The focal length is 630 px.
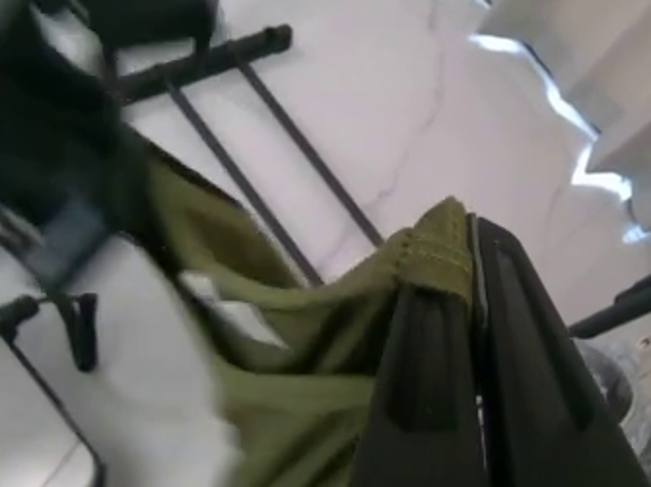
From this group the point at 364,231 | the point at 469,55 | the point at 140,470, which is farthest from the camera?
the point at 469,55

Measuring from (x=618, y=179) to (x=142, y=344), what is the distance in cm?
105.2

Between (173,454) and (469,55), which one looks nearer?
(173,454)

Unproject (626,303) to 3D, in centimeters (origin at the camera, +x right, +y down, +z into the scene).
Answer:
(32.2, 6.4, 63.8)

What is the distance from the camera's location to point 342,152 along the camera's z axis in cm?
118.5

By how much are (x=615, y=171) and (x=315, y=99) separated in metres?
0.684

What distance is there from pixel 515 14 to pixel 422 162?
44.6 cm

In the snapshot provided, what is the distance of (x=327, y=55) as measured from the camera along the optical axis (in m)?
1.272

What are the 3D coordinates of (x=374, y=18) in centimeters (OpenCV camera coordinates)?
(10.7, -48.3, 135.6)

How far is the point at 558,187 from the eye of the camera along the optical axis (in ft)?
4.344

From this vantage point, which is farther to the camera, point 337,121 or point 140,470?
point 337,121

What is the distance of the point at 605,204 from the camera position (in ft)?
4.432

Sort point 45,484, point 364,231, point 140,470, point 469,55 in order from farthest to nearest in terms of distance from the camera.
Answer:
point 469,55
point 364,231
point 140,470
point 45,484

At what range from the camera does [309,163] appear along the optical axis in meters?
1.151

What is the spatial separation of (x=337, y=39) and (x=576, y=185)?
603 mm

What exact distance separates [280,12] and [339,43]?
0.128m

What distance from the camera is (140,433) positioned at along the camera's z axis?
88.8 cm

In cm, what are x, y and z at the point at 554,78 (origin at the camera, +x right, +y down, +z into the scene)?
(53.6, -38.7, 142.2)

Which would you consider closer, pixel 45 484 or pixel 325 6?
pixel 45 484

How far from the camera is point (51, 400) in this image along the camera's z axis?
662mm

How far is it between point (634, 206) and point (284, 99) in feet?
2.623

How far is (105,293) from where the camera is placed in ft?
3.124

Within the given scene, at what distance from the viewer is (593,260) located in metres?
1.272
